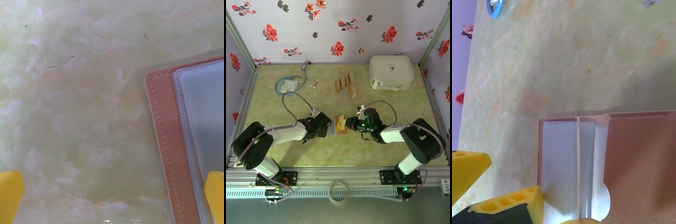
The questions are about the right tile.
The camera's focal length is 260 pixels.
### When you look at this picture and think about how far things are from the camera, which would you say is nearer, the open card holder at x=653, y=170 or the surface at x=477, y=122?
The open card holder at x=653, y=170 is closer to the camera.

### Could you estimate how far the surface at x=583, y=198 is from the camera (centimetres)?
Somewhere near 16.7 centimetres.

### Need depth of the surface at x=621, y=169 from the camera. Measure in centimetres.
Its depth is about 14.4 centimetres.

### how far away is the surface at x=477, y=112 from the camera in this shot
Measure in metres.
I'd estimate 0.481 metres.

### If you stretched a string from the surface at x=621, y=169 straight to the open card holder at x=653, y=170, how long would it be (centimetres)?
Around 2.2 centimetres, point to point.

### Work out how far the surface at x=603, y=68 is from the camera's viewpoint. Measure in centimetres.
It's roughly 18.9 centimetres from the lens.

